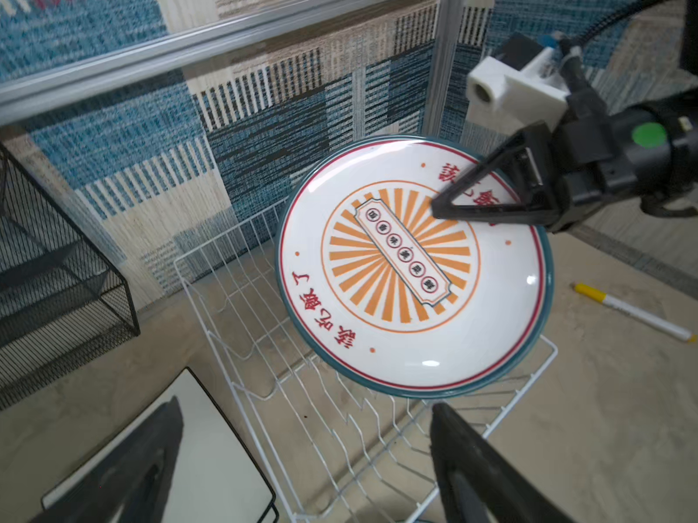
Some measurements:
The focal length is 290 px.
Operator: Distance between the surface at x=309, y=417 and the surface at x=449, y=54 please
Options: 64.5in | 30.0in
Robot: 30.0in
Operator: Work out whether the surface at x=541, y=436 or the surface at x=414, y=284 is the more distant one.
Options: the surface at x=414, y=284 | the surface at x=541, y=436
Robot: the surface at x=541, y=436
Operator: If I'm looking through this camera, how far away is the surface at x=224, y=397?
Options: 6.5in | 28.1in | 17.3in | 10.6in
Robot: 17.3in
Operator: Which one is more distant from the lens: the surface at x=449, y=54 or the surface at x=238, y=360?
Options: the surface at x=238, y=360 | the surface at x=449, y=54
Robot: the surface at x=449, y=54
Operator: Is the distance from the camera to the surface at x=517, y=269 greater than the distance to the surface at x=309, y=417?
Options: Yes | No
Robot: No
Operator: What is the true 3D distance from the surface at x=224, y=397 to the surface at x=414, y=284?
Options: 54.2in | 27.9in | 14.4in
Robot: 14.4in
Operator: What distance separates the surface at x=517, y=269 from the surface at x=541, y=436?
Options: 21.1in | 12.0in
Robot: 12.0in
